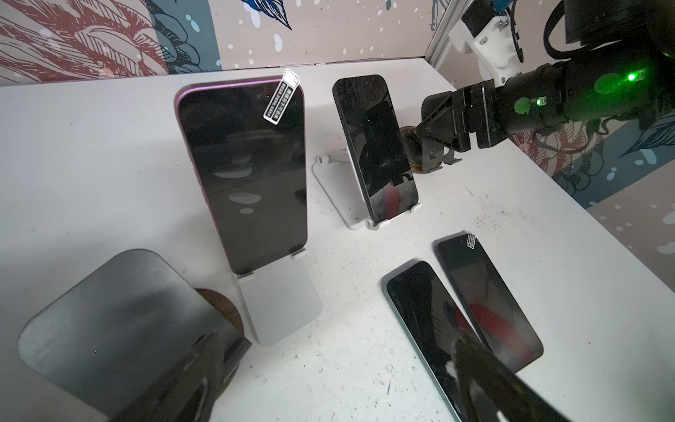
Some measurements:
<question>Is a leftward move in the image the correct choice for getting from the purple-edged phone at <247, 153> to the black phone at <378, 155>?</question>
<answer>No</answer>
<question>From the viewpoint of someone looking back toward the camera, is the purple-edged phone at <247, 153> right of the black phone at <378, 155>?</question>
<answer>Yes</answer>
